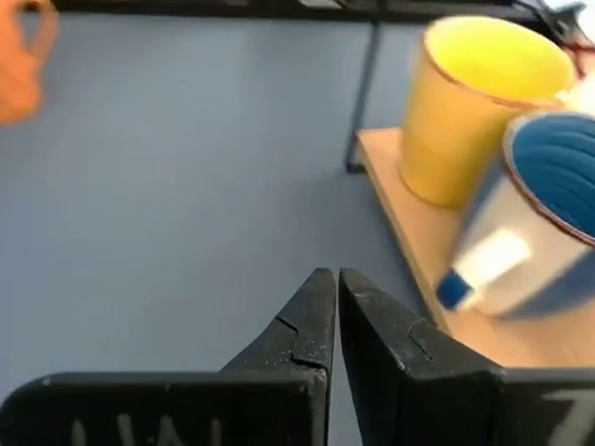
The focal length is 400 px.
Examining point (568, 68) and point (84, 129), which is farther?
point (84, 129)

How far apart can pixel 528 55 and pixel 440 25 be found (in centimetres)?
5.7

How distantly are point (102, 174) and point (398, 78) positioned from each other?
0.331 meters

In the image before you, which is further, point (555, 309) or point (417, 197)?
point (417, 197)

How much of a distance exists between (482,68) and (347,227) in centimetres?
14.9

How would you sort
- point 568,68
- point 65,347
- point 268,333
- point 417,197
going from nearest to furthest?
1. point 268,333
2. point 568,68
3. point 65,347
4. point 417,197

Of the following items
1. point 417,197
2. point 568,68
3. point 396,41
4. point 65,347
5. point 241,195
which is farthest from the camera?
point 396,41

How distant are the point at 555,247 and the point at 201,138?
0.304m

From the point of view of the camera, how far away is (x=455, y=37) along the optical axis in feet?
0.789

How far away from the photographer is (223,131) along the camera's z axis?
1.276 ft

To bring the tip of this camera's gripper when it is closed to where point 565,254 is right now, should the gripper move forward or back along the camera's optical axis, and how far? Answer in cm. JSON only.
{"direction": "forward", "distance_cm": 6.4}

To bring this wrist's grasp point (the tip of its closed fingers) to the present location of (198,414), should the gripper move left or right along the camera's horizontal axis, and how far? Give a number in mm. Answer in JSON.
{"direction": "left", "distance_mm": 21}

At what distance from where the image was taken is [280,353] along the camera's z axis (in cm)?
6.3

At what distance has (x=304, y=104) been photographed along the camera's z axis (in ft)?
1.386

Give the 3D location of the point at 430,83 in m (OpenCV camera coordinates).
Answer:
(0.075, -0.078, 0.225)

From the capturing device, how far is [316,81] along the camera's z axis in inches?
17.64

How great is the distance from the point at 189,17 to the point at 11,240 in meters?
0.350

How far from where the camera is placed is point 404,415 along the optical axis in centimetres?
6.1

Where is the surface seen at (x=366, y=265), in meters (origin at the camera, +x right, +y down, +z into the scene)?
(0.053, 0.033, 0.310)

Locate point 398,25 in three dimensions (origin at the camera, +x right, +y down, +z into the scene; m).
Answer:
(0.136, -0.265, 0.537)

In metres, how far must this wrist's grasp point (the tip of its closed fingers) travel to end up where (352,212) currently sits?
0.236

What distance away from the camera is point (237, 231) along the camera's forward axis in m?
0.321

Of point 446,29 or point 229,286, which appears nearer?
point 446,29

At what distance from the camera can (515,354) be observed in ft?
0.762

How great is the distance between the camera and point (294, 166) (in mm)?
367

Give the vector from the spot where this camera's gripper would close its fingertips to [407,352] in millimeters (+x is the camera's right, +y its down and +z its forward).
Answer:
(5, 3, -45)

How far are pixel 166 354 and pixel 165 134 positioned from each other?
0.211m
